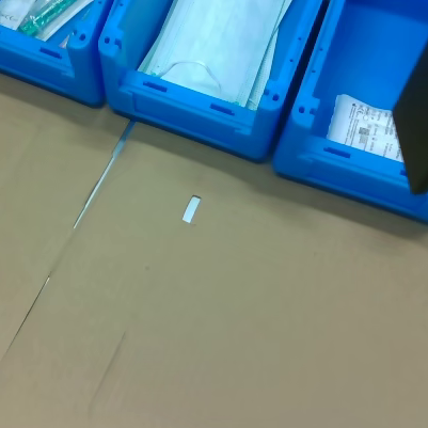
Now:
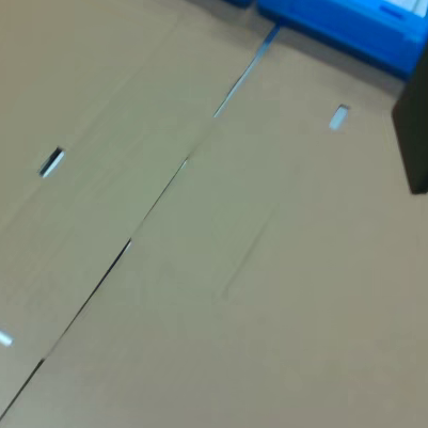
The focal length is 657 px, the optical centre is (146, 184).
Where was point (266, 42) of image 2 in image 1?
[121, 140]
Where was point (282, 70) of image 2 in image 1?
[137, 168]
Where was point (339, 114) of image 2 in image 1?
[192, 205]
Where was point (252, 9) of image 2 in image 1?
[106, 109]
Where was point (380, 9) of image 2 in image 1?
[211, 107]
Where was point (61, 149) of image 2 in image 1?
out of view
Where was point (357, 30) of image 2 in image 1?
[197, 125]
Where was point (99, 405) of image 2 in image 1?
out of view
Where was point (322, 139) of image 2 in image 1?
[177, 233]
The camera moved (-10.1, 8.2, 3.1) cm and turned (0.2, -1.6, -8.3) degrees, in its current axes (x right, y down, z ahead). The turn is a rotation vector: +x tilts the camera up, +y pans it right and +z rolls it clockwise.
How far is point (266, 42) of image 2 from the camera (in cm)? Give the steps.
In image 1: (121, 140)
Lens distortion: small
Without the rotation = (121, 140) rotated by (-0.2, 1.6, 8.3) degrees = (146, 140)
Shift in x = 146 − 266 = -120 px
Pixels from centre = 146 − 146 = 0 px
Depth = (focal length × move right − pixels from centre × move ahead) / shift = (657 × (-10.1) − 0 × 3.1) / (-120) = (-6635.7 − 0) / (-120) = -6635.7 / (-120) = 55.3 cm
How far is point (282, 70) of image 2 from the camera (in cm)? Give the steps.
In image 1: (137, 168)
Lens distortion: small
Without the rotation = (137, 168) rotated by (-0.2, 1.6, 8.3) degrees = (158, 170)
Shift in x = 158 − 282 = -124 px
Pixels from centre = 158 − 146 = 12 px
Depth = (focal length × move right − pixels from centre × move ahead) / shift = (657 × (-10.1) − 12 × 3.1) / (-124) = (-6635.7 − 37.2) / (-124) = -6672.9 / (-124) = 53.8 cm
